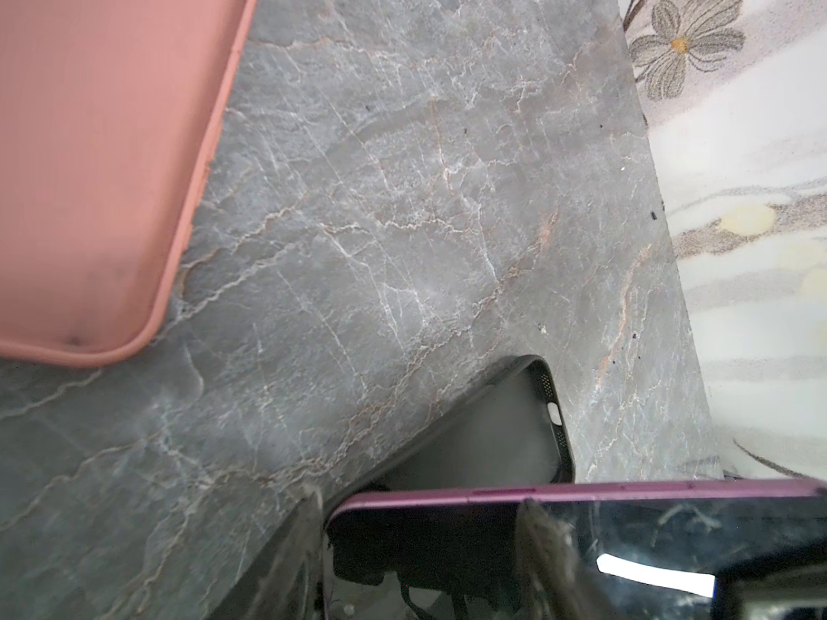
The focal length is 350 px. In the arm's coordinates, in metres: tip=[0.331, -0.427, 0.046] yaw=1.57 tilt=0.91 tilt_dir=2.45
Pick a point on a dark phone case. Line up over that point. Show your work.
Dark phone case: at (447, 451)
Going straight down, the gripper lands at: (398, 508)
Gap right in the picture ≈ 0.043 m
Gap up in the picture ≈ 0.007 m
Picture right, in the arm's axes = (cos(yaw), sin(yaw)) = (cos(1.57), sin(1.57)) = (0.001, 1.000)
Picture up, in the arm's axes = (-sin(yaw), cos(yaw)) = (-1.000, 0.001)
Move = gap right * picture right + gap up * picture up = 0.043 * (0.001, 1.000) + 0.007 * (-1.000, 0.001) = (-0.007, 0.043) m
New position = tip + move = (0.331, -0.427) + (-0.007, 0.043) = (0.324, -0.384) m
Distance to move = sqrt((-0.007)^2 + 0.043^2) = 0.044 m
Lined up before moving (within 0.02 m)? 0.044 >= 0.02, so no
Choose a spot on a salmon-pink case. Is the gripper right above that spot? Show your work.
Salmon-pink case: at (64, 101)
Going straight down, the gripper lands at: (398, 508)
Gap right in the picture ≈ -0.082 m
Gap up in the picture ≈ 0.096 m
Picture right, in the arm's axes = (cos(yaw), sin(yaw)) = (cos(1.57), sin(1.57)) = (0.001, 1.000)
Picture up, in the arm's axes = (-sin(yaw), cos(yaw)) = (-1.000, 0.001)
Move = gap right * picture right + gap up * picture up = -0.082 * (0.001, 1.000) + 0.096 * (-1.000, 0.001) = (-0.096, -0.082) m
New position = tip + move = (0.331, -0.427) + (-0.096, -0.082) = (0.235, -0.509) m
Distance to move = sqrt((-0.096)^2 + (-0.082)^2) = 0.126 m
Lined up (within 0.02 m)? 0.126 >= 0.02, so no
